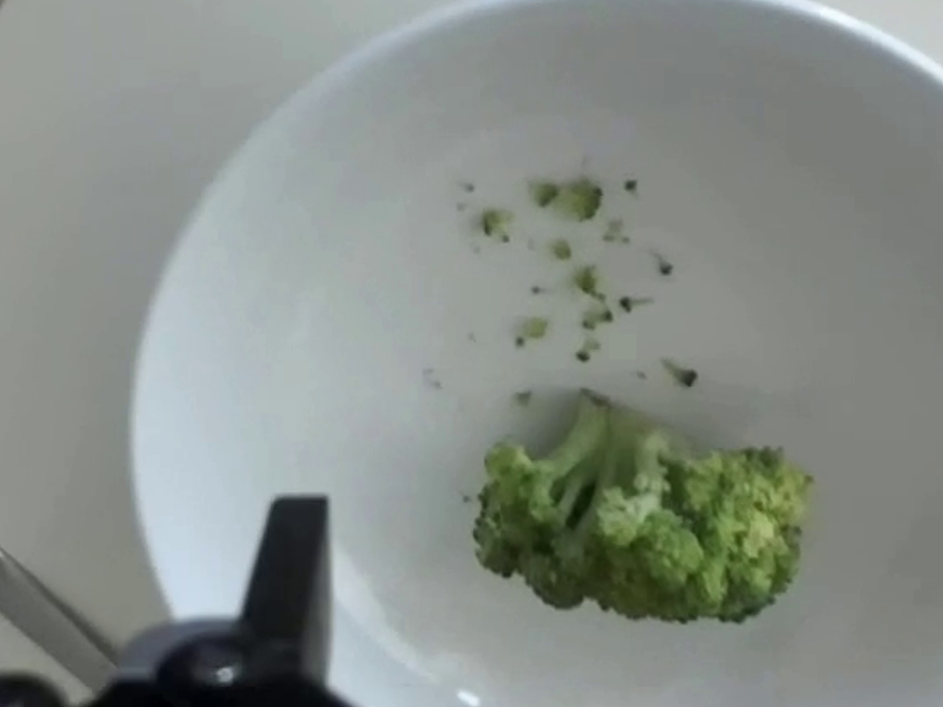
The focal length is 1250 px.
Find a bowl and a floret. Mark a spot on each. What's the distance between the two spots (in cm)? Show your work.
Bowl: pixel (913, 230), depth ≈ 23.6 cm
Floret: pixel (639, 510), depth ≈ 26.0 cm
Gap across the image ≈ 7.3 cm
Depth gap = 26.0 - 23.6 = 2.4 cm
Total distance = √(gap across the image² + depth gap²) = √(7.3² + 2.4²) = 7.7 cm
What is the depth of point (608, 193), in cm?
25.9
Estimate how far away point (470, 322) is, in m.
0.274
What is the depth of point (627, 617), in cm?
28.7
